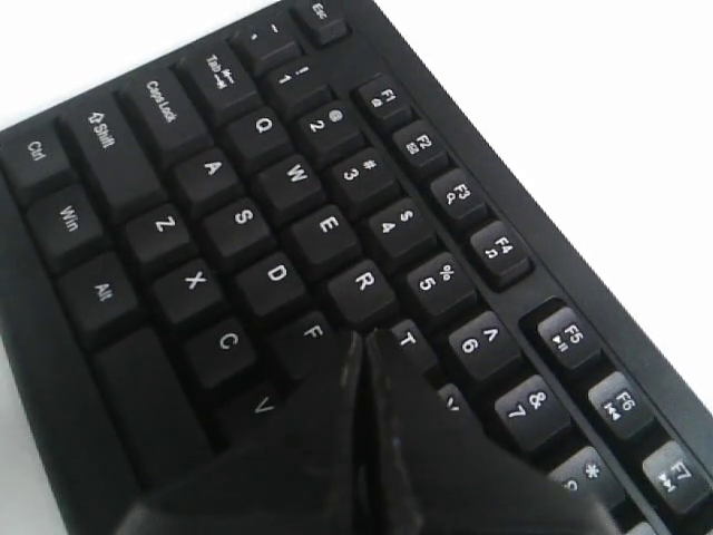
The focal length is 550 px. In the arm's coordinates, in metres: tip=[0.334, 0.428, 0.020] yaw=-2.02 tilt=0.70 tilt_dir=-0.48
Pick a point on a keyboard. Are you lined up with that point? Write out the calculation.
Keyboard: pixel (279, 186)
Where the gripper would land if lowered straight down: (359, 403)
Error right in the image ≈ -0.023 m
Error up in the image ≈ 0.057 m
Image right, in the arm's axes = (cos(yaw), sin(yaw)) = (cos(-2.02), sin(-2.02)) = (-0.434, -0.901)
Image up, in the arm's axes = (-sin(yaw), cos(yaw)) = (0.901, -0.434)
Move = error right × image right + error up × image up = -0.023 × (-0.434, -0.901) + 0.057 × (0.901, -0.434) = (0.061, -0.004) m
Target = tip + move = (0.334, 0.428) + (0.061, -0.004) = (0.395, 0.424) m
Length of the move = √(0.061² + (-0.004)²) = 0.061 m
Lined up (within 0.02 m)? 0.061 ≥ 0.02, so no
